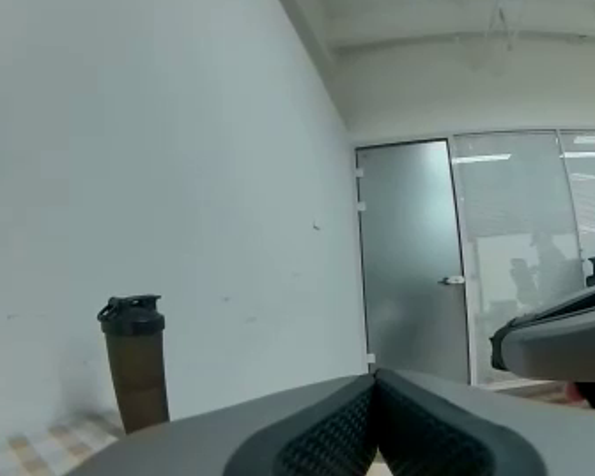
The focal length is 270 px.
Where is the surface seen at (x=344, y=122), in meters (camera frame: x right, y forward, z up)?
(0.437, 2.581, 1.185)

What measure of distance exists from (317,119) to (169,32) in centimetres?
124.0

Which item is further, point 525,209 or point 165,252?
point 525,209

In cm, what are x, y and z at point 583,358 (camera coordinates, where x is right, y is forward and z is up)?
(11.4, 6.4, -5.3)

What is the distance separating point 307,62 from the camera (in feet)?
5.148

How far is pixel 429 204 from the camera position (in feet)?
7.382

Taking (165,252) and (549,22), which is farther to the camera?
(549,22)

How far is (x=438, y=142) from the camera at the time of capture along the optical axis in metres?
2.254

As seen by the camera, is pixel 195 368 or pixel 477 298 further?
pixel 477 298

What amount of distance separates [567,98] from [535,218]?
4.795 ft

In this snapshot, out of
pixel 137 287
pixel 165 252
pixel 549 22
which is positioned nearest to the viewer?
pixel 137 287

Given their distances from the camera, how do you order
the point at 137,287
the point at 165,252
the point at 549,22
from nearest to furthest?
the point at 137,287, the point at 165,252, the point at 549,22

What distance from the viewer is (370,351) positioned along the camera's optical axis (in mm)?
2360

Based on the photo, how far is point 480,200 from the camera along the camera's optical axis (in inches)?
80.03

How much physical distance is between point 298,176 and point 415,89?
6.350ft

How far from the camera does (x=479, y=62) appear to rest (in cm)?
207.1

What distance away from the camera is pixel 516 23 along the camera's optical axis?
1643mm

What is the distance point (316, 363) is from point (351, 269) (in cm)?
96.2

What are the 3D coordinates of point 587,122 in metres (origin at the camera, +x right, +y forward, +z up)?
(2.846, 1.542, 1.242)

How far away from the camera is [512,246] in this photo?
1.870 m

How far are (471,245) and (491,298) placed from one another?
0.529 meters

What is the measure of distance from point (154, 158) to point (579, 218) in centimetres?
308.9

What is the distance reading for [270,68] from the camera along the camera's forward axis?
1.147 meters
